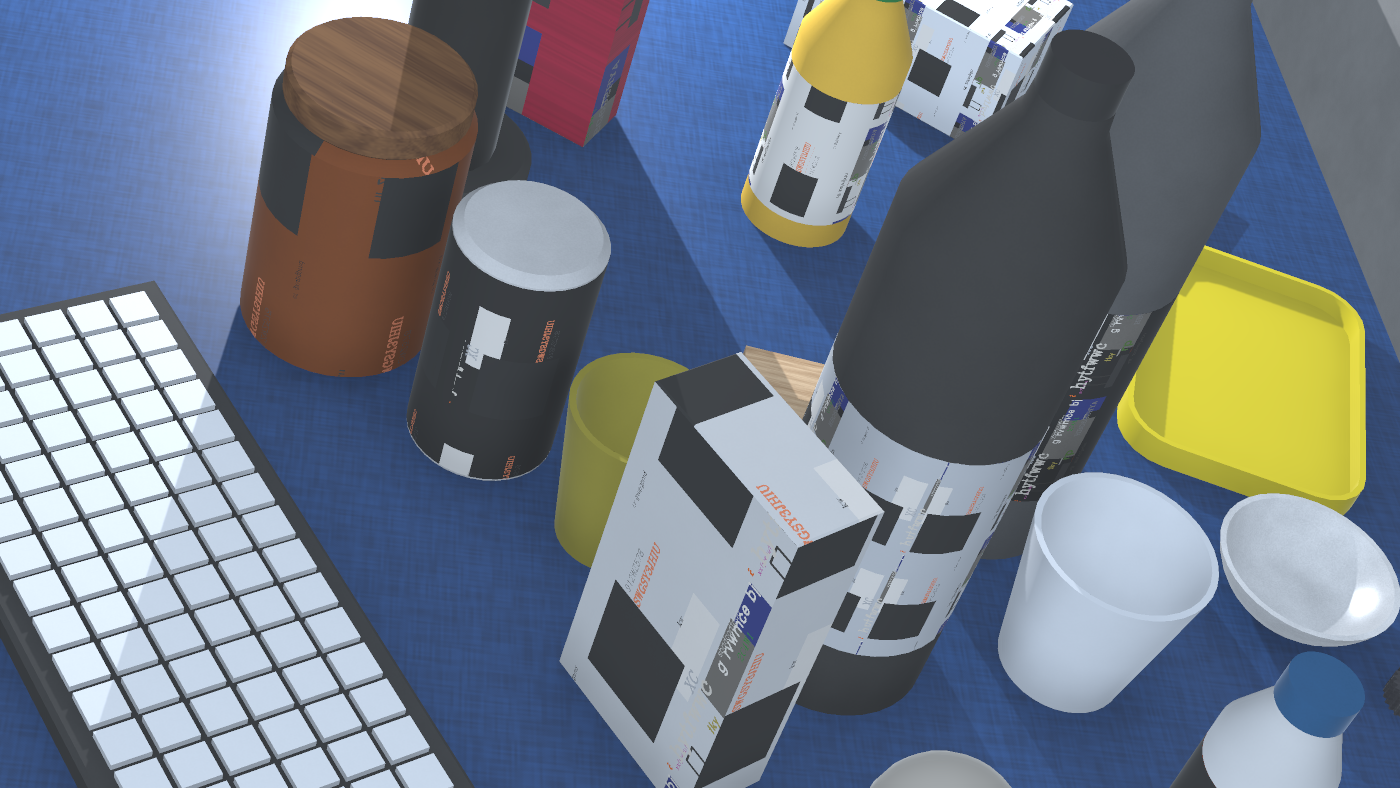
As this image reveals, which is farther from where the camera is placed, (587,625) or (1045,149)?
(587,625)

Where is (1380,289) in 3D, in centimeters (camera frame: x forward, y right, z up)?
(165.0, 50.1, 7.7)

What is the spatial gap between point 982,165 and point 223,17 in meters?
0.529

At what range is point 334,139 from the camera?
0.905 metres

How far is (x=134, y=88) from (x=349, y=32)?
0.207m

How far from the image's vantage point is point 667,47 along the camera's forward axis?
124.2 centimetres

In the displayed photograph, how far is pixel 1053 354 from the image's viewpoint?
0.796 meters

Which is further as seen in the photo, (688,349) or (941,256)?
(688,349)

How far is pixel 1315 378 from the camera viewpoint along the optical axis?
1.175 metres

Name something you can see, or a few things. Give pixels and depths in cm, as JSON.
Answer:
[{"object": "can", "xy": [506, 328], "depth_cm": 90.9}, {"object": "jar", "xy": [357, 195], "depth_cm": 91.7}]

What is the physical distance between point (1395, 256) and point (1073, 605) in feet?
2.705

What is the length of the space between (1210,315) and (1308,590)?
0.191m

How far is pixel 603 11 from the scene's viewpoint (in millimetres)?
1105

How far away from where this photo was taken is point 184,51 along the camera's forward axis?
1.131 metres

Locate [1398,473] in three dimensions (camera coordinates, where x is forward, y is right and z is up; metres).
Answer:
(1.142, 0.356, -0.041)

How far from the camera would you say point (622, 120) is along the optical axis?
1184mm

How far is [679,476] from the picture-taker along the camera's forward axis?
2.655 ft

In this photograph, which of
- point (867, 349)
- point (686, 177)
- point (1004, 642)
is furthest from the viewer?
point (686, 177)
